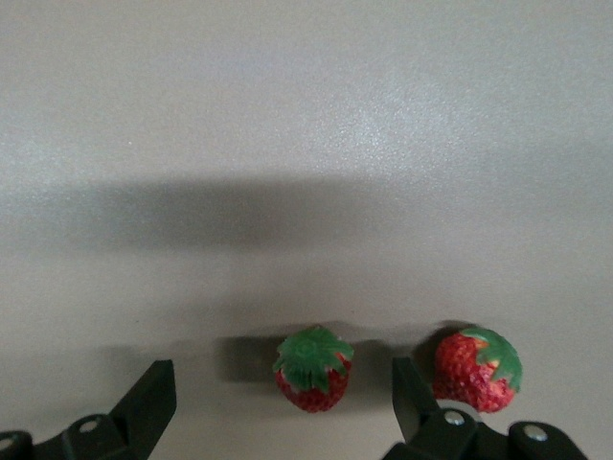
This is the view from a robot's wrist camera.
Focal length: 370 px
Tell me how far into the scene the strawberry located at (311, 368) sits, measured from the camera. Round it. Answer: 5 inches
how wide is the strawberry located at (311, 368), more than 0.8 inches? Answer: yes
